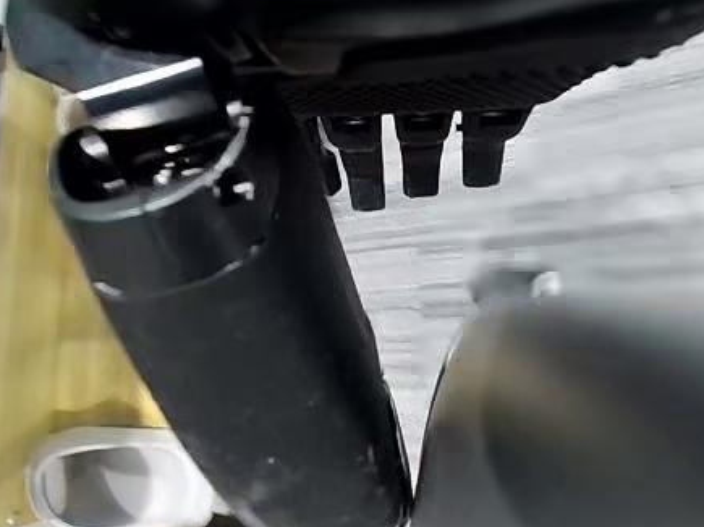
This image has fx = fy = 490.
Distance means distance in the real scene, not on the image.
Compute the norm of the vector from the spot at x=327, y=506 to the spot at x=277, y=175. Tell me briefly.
About 0.068 m apart.
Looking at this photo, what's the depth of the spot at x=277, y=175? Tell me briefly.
Roughly 0.062 m from the viewpoint.
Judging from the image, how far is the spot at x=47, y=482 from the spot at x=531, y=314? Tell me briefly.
Straight line: 0.544 m.
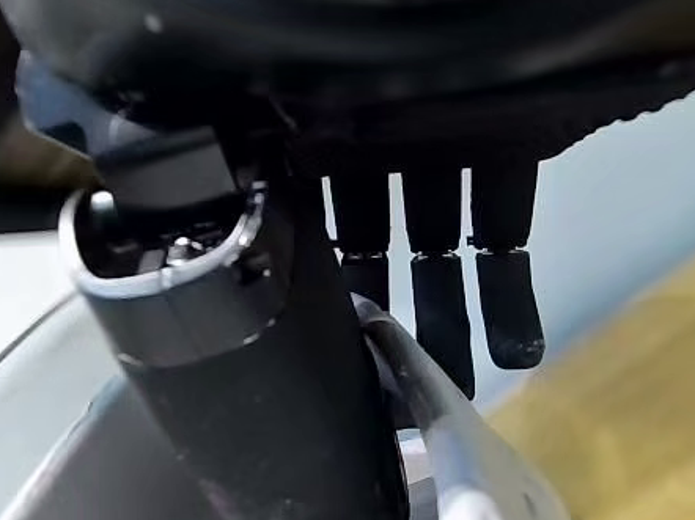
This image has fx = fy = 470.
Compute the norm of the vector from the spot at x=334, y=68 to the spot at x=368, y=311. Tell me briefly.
About 0.061 m apart.
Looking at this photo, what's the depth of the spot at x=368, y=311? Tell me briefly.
Roughly 0.103 m from the viewpoint.
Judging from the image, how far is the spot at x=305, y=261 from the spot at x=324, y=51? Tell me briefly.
Straight line: 0.027 m.
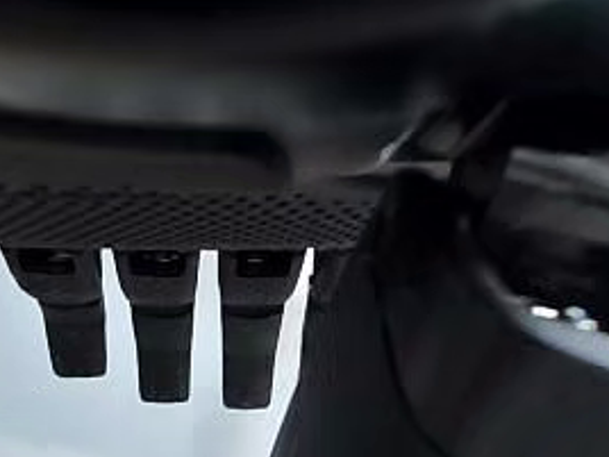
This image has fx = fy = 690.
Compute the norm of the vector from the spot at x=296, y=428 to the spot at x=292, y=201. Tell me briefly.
About 0.024 m apart.
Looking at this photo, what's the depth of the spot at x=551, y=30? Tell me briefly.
Roughly 0.052 m from the viewpoint.
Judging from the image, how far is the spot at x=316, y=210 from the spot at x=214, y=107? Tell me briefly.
Straight line: 0.024 m.
